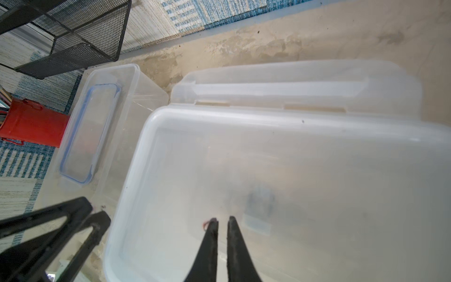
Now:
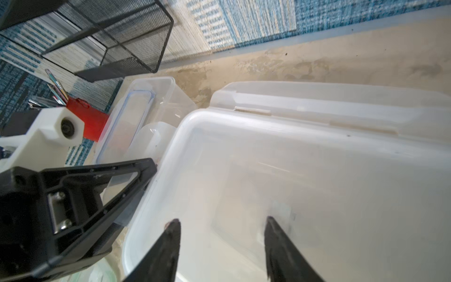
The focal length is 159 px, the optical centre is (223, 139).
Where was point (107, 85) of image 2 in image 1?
[63, 82]
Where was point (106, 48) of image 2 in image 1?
[54, 38]
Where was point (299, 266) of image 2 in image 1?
on the gripper
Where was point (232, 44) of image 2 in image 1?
[201, 25]
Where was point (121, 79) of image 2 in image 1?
[79, 73]
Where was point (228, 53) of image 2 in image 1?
[198, 35]
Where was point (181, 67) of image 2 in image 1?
[148, 54]
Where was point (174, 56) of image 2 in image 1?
[139, 43]
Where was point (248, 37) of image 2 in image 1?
[218, 16]
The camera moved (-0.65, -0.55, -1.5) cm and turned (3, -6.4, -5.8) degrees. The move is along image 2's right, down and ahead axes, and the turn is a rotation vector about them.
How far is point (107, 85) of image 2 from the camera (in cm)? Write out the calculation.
Match in image 1: (63, 82)
Lens distortion: small
Without the rotation = (63, 82) rotated by (-3, 6.4, 5.8) degrees = (103, 83)
Disparity in x = 103 - 107 = -4 px, too small to triangulate
Depth by eye ~ 63.1 cm
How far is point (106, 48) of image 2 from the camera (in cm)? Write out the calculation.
Match in image 1: (54, 38)
Lens distortion: small, but non-square pixels can throw off triangulation
Depth by eye ~ 53.1 cm
